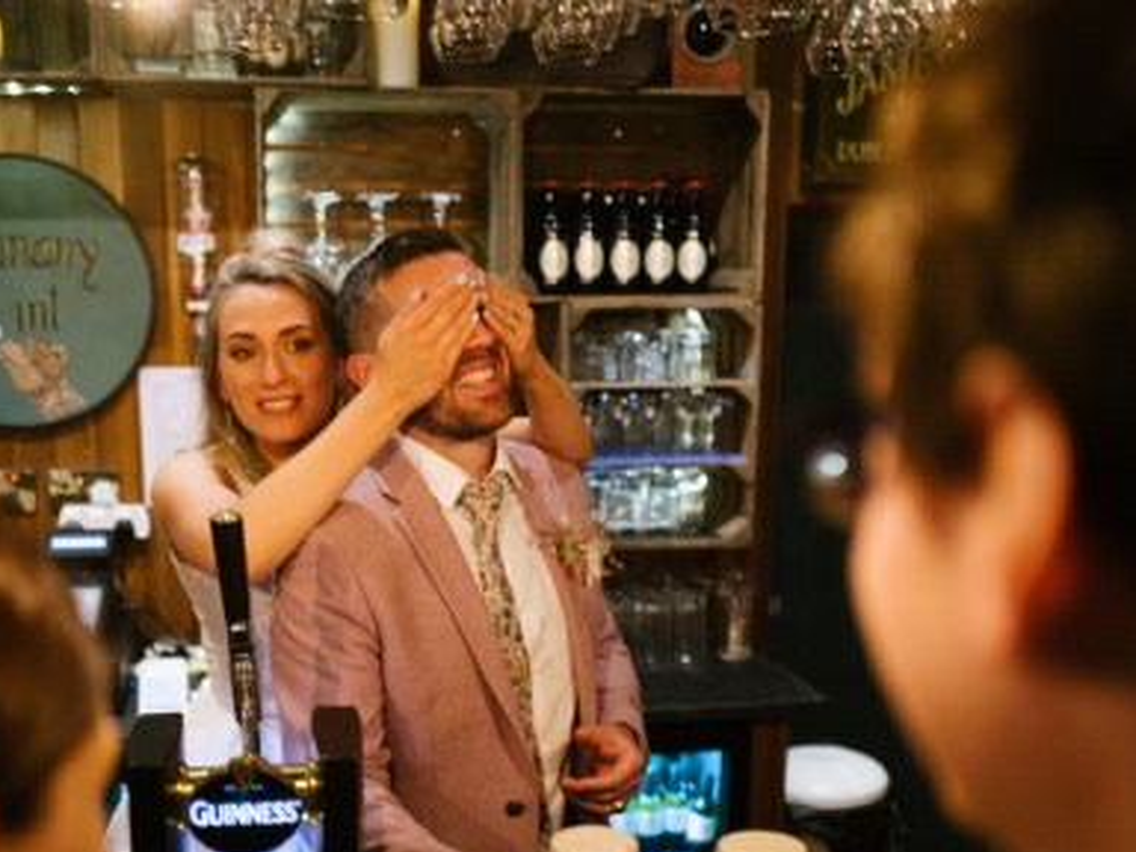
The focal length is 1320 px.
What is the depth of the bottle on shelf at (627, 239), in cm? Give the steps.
Edges: (625, 189), (624, 289)
Actual span ≈ 28.4 cm
Apparent span = sqrt((625 - 624)^2 + (289 - 189)^2) = 100 px
Depth = focal length * actual span / apparent span = 1320 * 28.4 / 100 = 374.9 cm
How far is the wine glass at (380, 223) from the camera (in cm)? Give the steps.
Edges: (370, 191), (370, 248)
Actual span ≈ 16.2 cm
Apparent span = 248 - 191 = 57 px
Depth = focal length * actual span / apparent span = 1320 * 16.2 / 57 = 375.2 cm
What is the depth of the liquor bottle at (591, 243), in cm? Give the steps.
Edges: (589, 187), (589, 289)
Actual span ≈ 28.8 cm
Apparent span = 289 - 187 = 102 px
Depth = focal length * actual span / apparent span = 1320 * 28.8 / 102 = 372.7 cm
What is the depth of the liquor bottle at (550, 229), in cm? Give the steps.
Edges: (551, 182), (551, 290)
Actual span ≈ 30.4 cm
Apparent span = 290 - 182 = 108 px
Depth = focal length * actual span / apparent span = 1320 * 30.4 / 108 = 371.6 cm
